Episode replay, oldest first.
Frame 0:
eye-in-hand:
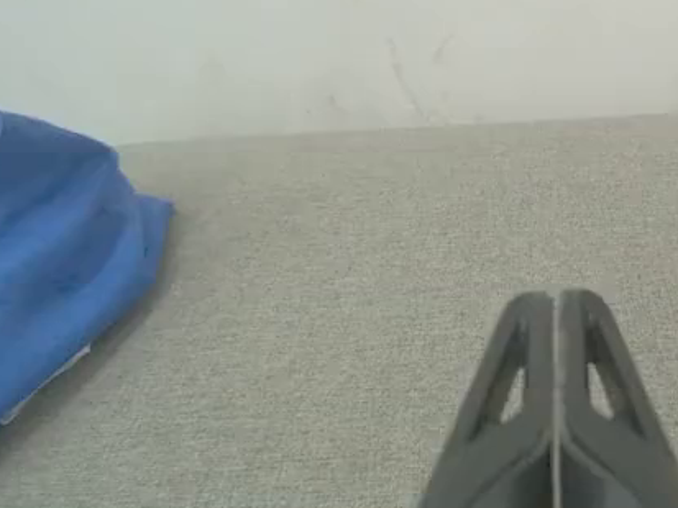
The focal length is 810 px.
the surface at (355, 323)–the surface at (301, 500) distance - 8.3 centimetres
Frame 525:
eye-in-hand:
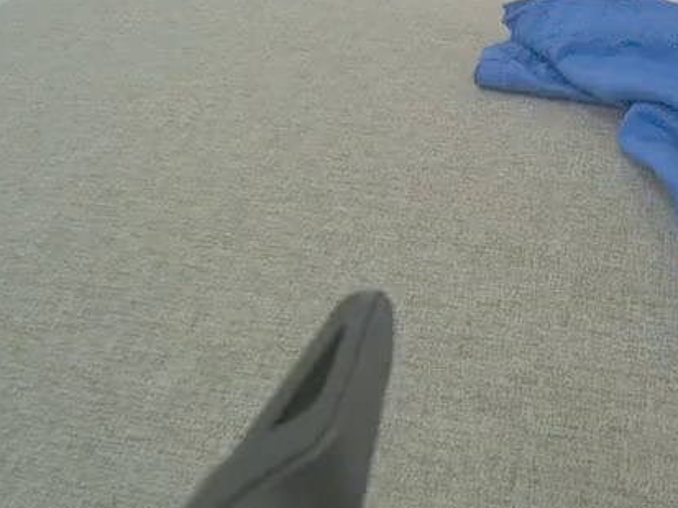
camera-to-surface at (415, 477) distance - 21.1 centimetres
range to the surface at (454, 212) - 28.1 centimetres
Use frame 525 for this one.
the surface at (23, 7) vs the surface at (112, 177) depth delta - 17.4 centimetres
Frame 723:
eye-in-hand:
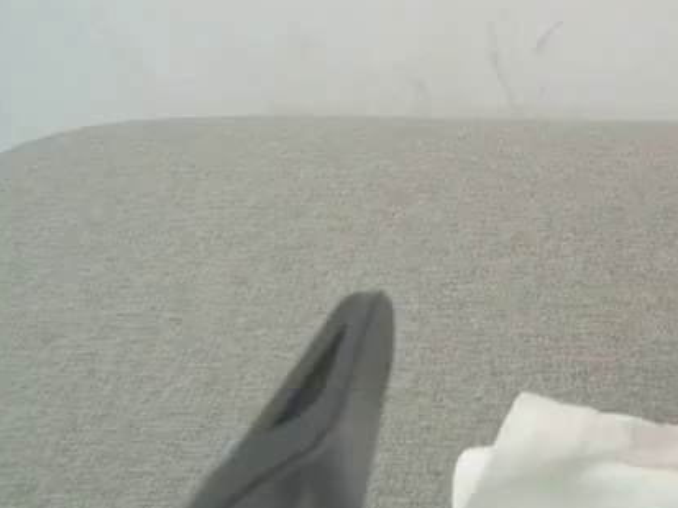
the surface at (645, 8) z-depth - 52.6 centimetres
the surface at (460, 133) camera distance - 43.2 centimetres
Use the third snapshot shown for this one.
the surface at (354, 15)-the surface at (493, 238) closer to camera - The surface at (493, 238)
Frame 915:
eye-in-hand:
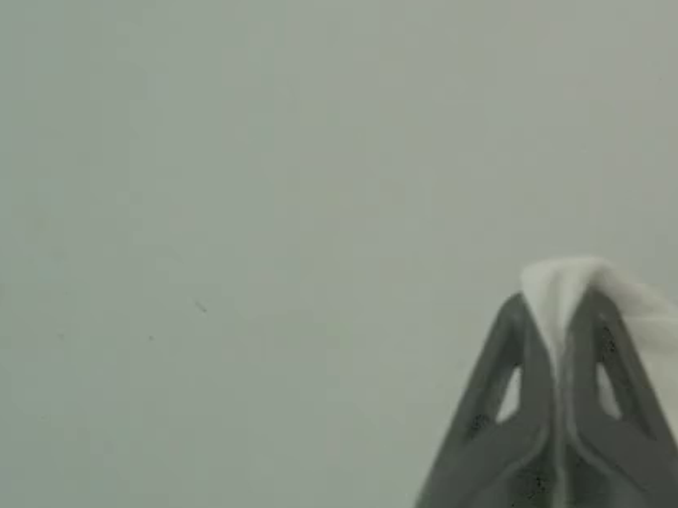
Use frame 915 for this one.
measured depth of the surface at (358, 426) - 50.6 centimetres
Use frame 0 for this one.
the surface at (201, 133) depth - 72.6 centimetres
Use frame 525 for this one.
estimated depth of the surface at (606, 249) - 25.6 centimetres
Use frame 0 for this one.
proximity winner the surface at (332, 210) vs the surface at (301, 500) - The surface at (301, 500)
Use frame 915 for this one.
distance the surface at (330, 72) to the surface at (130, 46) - 11.1 centimetres
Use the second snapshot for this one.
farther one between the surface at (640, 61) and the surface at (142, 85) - The surface at (142, 85)
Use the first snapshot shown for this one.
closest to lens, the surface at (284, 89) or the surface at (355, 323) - The surface at (355, 323)
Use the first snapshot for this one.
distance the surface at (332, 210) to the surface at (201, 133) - 32.6 centimetres
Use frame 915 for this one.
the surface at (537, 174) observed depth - 49.9 centimetres
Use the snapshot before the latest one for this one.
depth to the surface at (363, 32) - 60.1 centimetres
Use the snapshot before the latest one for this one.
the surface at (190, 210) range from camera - 39.8 centimetres
